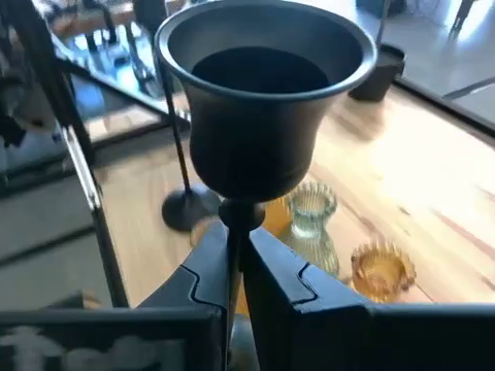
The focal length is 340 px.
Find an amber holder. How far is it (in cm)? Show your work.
Pixel: (382, 269)
Edge pixels: (352, 271), (415, 271)
Size in pixels = 415 - 352 = 63 px
True size ~ 4.0 cm
Distance from the camera = focal length * true size / size in pixels = 340 * 4.0 / 63 = 21.6 cm
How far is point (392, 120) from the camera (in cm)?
70.9
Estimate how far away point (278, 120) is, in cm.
7.0
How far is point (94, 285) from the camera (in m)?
1.477
